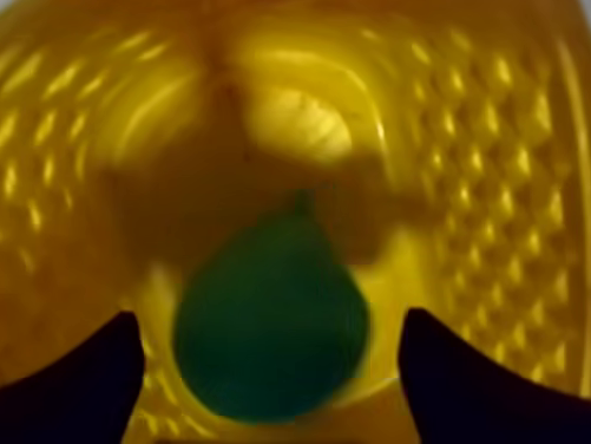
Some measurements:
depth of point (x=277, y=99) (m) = 0.183
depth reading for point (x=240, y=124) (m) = 0.183
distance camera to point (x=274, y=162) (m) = 0.188
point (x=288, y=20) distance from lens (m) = 0.168
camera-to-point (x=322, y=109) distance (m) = 0.185
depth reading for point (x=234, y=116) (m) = 0.182
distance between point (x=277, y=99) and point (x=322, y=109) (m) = 0.019
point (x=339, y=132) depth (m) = 0.187
